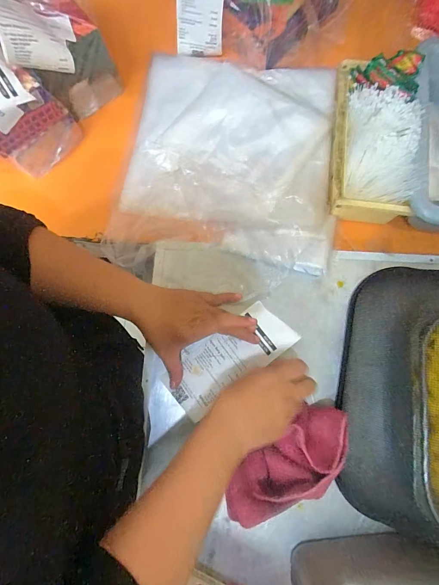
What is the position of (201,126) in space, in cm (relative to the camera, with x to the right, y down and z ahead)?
(-2.9, -26.5, 48.1)

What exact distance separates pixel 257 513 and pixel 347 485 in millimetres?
127

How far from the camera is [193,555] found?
0.834ft

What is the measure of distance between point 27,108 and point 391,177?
0.50 meters

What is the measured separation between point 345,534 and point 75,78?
73.4cm

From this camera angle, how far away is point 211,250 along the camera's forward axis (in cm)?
44.3

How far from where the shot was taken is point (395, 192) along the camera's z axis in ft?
1.30

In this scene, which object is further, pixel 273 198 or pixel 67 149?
pixel 67 149

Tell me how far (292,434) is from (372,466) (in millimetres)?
131

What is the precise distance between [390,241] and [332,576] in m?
0.45

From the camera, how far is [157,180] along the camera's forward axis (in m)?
0.46

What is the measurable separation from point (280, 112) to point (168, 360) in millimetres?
420

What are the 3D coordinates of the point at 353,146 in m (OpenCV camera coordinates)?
(0.186, -0.202, 0.415)

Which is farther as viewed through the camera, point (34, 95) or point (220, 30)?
point (220, 30)

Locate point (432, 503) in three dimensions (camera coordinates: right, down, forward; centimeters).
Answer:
(24.2, 24.0, 34.2)

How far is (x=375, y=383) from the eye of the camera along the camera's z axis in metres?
0.40

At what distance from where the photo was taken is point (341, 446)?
1.131 feet

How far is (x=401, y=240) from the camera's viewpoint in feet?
1.53

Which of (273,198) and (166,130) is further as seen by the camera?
(166,130)

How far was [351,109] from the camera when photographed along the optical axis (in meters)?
0.41

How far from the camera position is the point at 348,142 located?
1.376 ft
